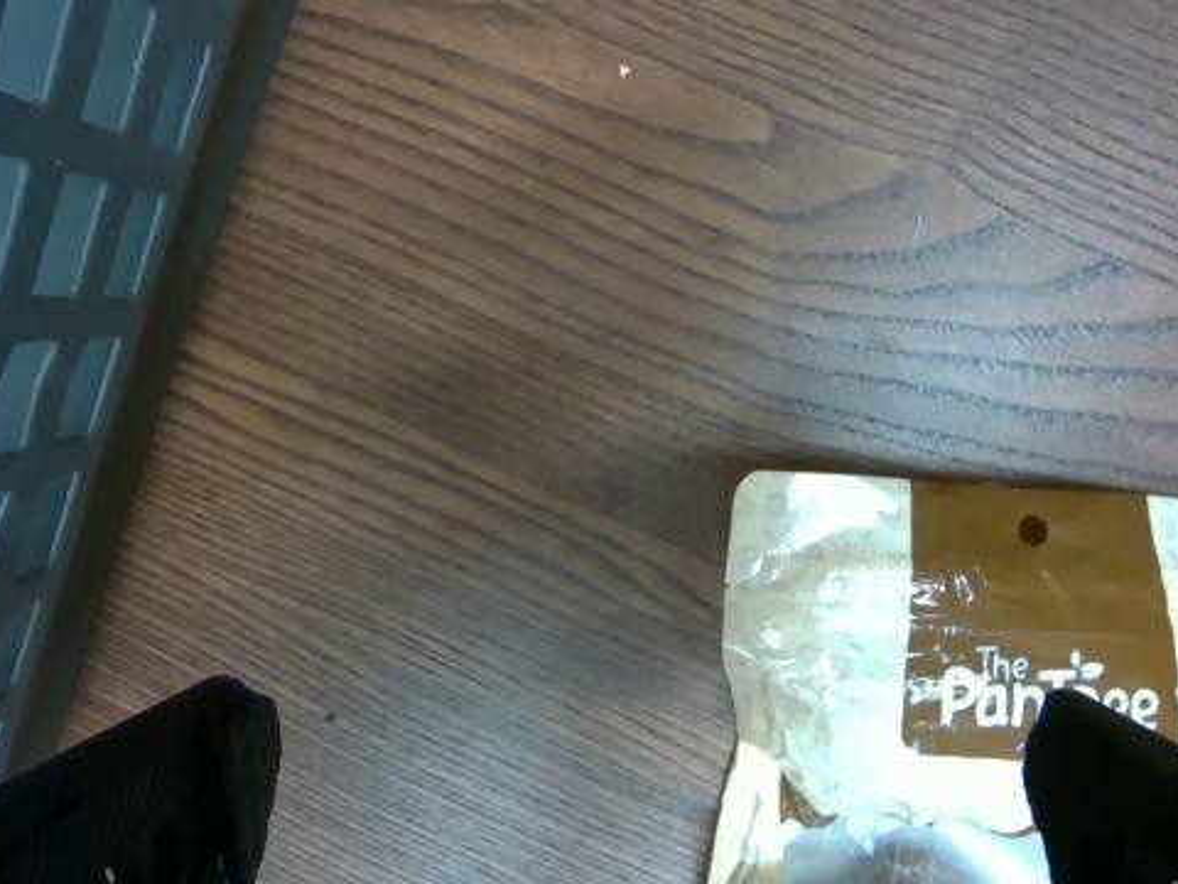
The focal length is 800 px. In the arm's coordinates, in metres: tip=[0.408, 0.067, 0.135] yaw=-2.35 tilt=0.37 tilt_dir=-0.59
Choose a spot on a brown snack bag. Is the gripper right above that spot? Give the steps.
Brown snack bag: at (936, 600)
Spot straight below the gripper: (672, 513)
Error right in the image ≈ 0.064 m
Error up in the image ≈ -0.012 m
Image right, in the arm's axes = (cos(yaw), sin(yaw)) = (cos(-2.35), sin(-2.35)) = (-0.703, -0.711)
Image up, in the arm's axes = (-sin(yaw), cos(yaw)) = (0.711, -0.703)
Move = error right × image right + error up × image up = 0.064 × (-0.703, -0.711) + (-0.012) × (0.711, -0.703) = (-0.054, -0.037) m
Goal = tip + move = (0.408, 0.067) + (-0.054, -0.037) = (0.354, 0.030) m
Distance to move = √((-0.054)² + (-0.037)²) = 0.065 m
Lined up (within 0.02 m)? 0.065 ≥ 0.02, so no
